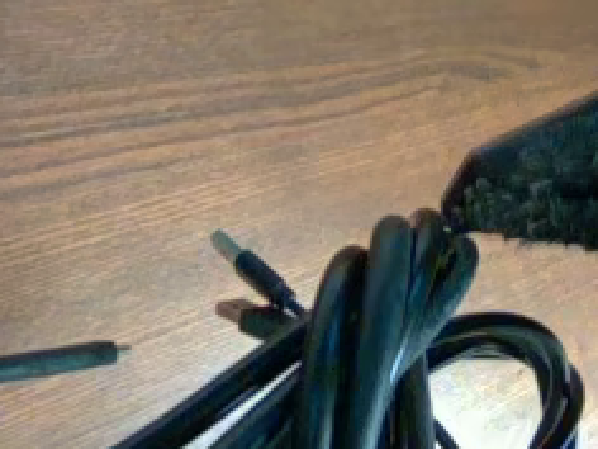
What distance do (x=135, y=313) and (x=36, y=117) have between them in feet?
0.287

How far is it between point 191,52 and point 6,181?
10.9 cm

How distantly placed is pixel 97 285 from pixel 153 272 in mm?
26

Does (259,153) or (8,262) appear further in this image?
(259,153)

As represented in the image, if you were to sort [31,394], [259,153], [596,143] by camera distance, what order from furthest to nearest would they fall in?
[259,153], [31,394], [596,143]

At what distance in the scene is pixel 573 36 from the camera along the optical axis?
22.89 inches

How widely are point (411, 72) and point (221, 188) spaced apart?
0.152 m

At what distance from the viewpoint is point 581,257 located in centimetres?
53.9

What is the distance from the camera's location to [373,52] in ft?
1.497

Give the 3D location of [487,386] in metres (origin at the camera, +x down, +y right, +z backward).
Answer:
(0.092, 0.107, -0.458)

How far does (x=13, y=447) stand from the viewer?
301mm

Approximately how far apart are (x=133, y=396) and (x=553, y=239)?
22.9 cm

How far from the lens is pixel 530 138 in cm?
12.5

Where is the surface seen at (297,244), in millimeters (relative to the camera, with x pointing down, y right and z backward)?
(10, 0, -399)

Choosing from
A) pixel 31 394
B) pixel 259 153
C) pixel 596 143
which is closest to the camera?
pixel 596 143

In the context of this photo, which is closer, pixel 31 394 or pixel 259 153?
pixel 31 394

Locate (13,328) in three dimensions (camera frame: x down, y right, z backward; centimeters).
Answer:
(3.9, -10.7, -31.1)

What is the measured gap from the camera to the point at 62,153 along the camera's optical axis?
33.7 centimetres

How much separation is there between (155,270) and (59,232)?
0.044 metres

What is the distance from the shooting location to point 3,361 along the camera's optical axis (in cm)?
30.5

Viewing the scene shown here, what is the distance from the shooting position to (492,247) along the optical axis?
0.487m

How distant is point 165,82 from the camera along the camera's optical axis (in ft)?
1.227
